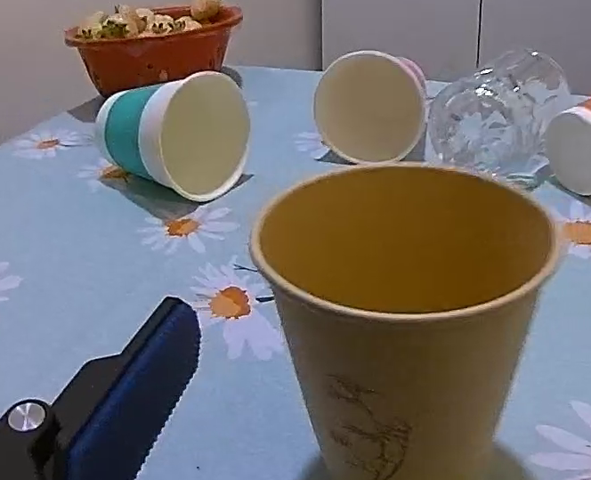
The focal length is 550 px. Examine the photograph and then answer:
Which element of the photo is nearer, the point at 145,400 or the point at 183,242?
the point at 145,400

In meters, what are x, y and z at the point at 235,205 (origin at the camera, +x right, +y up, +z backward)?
(-0.036, 0.020, -0.325)

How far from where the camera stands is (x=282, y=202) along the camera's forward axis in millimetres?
138

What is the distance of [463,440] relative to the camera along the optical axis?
4.90 inches

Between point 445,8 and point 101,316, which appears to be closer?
point 101,316

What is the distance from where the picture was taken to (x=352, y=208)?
0.148 meters

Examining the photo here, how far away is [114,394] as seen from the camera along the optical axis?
0.291ft

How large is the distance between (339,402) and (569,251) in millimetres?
189

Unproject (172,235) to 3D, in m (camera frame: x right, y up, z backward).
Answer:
(-0.068, 0.001, -0.298)

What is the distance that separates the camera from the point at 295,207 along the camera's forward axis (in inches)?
5.52

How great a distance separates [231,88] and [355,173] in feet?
0.671

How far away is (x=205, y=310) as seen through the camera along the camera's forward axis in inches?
9.50

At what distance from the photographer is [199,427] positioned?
18.4 centimetres

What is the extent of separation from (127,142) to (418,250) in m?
0.230

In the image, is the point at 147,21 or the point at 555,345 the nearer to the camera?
the point at 555,345

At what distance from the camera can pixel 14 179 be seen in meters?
0.377

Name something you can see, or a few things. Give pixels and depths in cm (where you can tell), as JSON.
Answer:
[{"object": "pink-rimmed cup", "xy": [372, 105], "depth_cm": 34.7}, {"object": "tan paper cup", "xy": [408, 332], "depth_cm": 9.8}, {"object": "teal cup", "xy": [177, 136], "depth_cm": 30.3}, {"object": "daisy tablecloth", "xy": [4, 264], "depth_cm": 27.8}, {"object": "glass tumbler", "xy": [497, 115]}, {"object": "red bowl", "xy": [153, 47], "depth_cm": 44.5}]

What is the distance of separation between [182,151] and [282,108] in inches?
7.36
